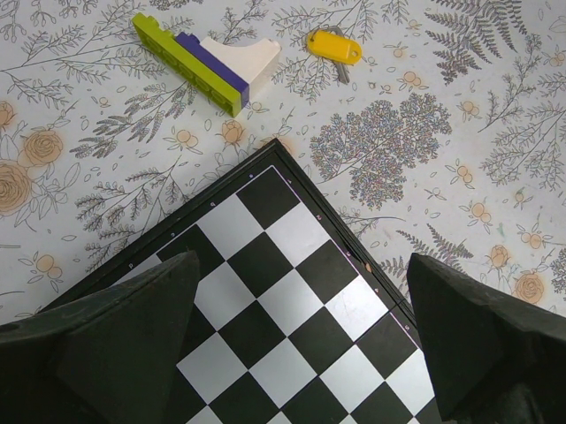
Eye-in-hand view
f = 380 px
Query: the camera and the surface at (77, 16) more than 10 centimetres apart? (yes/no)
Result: yes
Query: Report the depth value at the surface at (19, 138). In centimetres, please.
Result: ~29.9 centimetres
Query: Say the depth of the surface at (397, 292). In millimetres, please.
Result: ~286 millimetres
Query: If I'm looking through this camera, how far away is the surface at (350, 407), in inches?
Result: ~10.7 inches
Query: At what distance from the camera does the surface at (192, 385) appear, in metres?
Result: ~0.265 metres
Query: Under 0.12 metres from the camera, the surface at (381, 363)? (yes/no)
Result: no
